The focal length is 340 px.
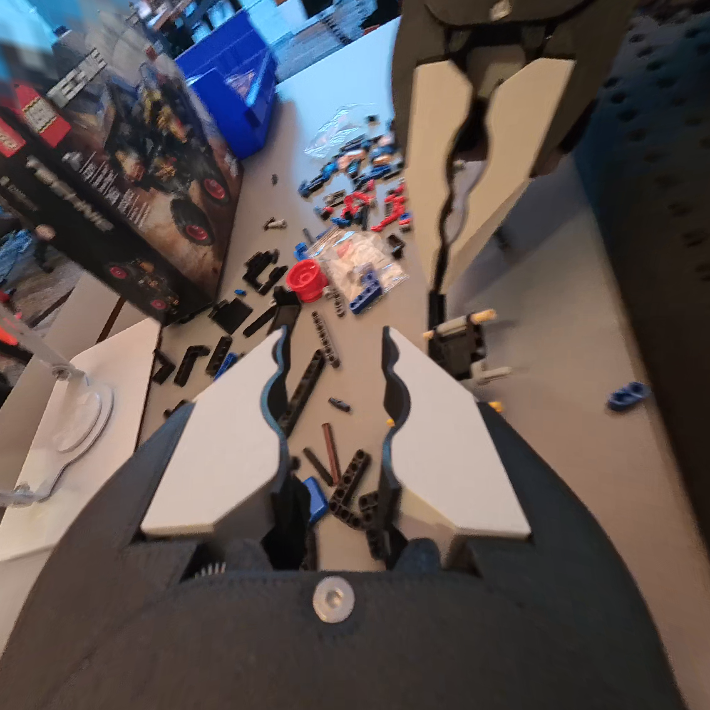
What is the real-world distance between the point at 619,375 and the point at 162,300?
0.358 m

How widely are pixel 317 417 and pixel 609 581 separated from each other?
0.184m

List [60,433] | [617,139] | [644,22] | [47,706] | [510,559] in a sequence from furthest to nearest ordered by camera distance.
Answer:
[60,433], [644,22], [617,139], [510,559], [47,706]

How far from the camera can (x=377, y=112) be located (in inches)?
15.88

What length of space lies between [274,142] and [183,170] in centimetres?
19.0

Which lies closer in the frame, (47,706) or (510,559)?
(47,706)

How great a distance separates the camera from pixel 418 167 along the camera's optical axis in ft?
0.561

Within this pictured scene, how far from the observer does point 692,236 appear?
6.85 inches

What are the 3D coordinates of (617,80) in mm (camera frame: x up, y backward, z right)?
(185, -248, 177)

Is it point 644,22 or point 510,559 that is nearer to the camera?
point 510,559

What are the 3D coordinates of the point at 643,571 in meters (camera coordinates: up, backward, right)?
(-0.085, -0.134, 0.112)

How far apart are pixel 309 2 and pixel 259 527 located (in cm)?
188.9

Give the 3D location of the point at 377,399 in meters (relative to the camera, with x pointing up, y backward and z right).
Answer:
(-0.030, -0.216, 0.013)

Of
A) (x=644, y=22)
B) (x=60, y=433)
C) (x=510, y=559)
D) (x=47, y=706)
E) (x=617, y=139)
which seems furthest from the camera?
(x=60, y=433)

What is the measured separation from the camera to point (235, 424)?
0.083 m

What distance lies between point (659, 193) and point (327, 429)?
0.738 feet

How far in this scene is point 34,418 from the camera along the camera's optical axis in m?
0.376

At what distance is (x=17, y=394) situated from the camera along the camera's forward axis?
16.73 inches

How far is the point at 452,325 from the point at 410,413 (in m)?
0.092

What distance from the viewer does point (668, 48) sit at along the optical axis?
242 millimetres

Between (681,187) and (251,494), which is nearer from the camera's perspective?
(251,494)

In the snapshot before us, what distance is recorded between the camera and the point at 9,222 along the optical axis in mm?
2663

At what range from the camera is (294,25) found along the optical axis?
3.241m
